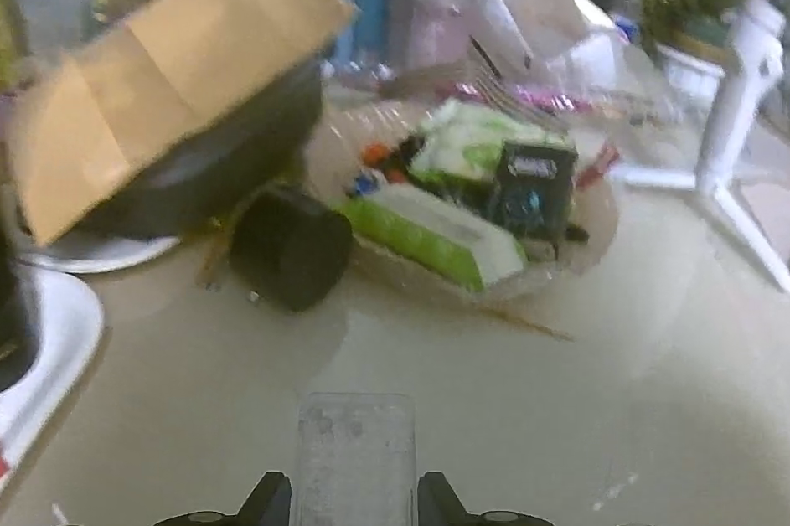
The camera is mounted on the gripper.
To move the little case at 354,507 onto the spot where the black cylinder at 290,249 is, which way and how far in camera left/right, up/down and forward/back?
A) left: 3.1 cm, up: 8.6 cm, forward: 15.6 cm B) left: 3.1 cm, down: 8.6 cm, forward: 15.6 cm C) right: 3.1 cm, up: 8.6 cm, forward: 15.6 cm D) right: 3.1 cm, down: 8.6 cm, forward: 15.6 cm
-> A
Do you think the black cylinder is too wide for the gripper fingers if they open to 2.8 cm?
A) No B) Yes
-> B
